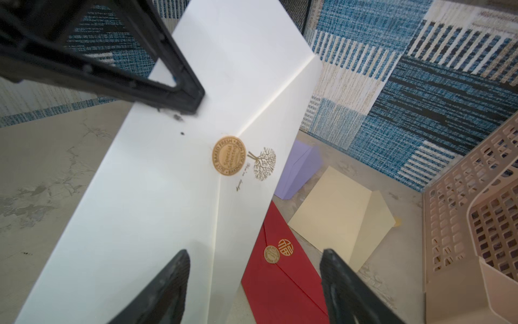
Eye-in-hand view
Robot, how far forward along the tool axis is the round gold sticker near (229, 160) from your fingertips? Around 5.5 centimeters
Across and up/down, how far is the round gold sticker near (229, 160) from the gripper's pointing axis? Left by 2.0 centimeters, up by 2.9 centimeters
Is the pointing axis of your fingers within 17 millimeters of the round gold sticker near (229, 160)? No
